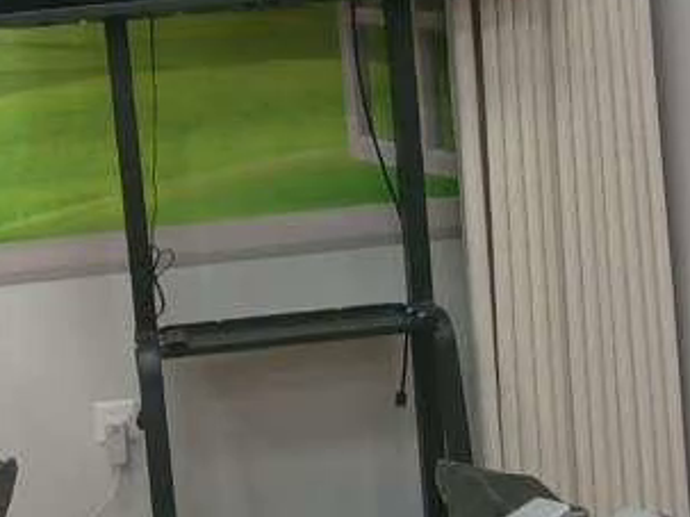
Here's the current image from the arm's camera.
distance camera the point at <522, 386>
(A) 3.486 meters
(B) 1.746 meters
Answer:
(B)
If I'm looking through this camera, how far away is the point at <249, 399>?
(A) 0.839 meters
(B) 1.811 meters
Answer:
(B)
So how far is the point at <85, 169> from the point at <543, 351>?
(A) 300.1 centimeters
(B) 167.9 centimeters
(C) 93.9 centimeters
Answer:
(C)
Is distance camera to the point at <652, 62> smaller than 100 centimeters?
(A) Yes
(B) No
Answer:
(B)
